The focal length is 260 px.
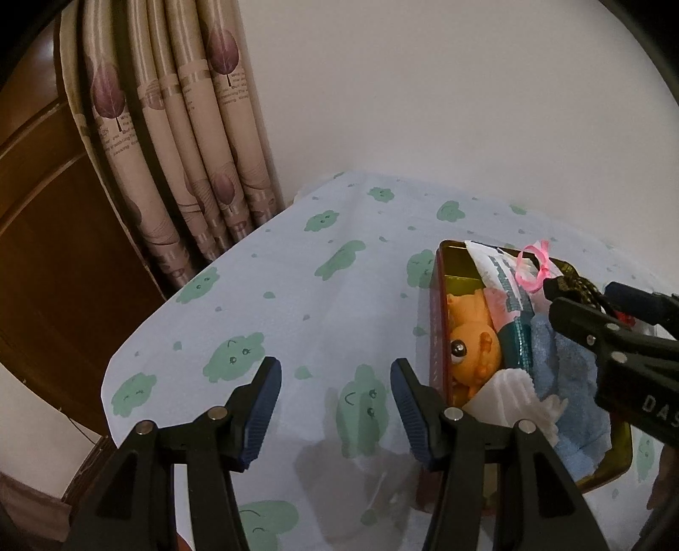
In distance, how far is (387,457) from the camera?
0.145 metres

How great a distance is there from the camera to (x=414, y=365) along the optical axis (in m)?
0.197

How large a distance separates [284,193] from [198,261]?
0.299 meters

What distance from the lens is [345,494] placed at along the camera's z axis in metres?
0.129

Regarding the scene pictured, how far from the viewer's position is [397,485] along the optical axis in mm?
130

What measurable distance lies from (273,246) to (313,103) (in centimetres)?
35.3

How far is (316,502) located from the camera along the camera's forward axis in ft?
0.412

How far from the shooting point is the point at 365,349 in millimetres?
211

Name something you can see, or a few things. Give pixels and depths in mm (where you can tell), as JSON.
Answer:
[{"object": "tin box", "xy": [439, 305], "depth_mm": 190}, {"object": "orange toy", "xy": [471, 343], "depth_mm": 153}, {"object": "blue towel", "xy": [565, 382]}, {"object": "pink ribbon", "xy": [535, 267], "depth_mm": 171}, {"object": "cloud-print tablecloth", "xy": [297, 276], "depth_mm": 286}, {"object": "wooden door", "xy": [43, 233]}]

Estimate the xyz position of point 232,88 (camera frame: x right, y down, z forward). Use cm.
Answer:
(-23.6, -46.3, 42.4)

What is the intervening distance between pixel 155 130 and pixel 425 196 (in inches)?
21.50

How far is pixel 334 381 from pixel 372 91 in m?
0.472

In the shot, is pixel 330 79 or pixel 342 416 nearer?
pixel 342 416

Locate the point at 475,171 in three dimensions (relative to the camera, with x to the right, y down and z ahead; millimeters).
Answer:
(244, -210, 374)

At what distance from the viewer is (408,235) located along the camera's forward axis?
32.6cm

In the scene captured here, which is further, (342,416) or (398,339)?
(398,339)

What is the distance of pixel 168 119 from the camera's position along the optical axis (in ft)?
1.231

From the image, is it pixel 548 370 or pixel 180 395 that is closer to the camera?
pixel 548 370
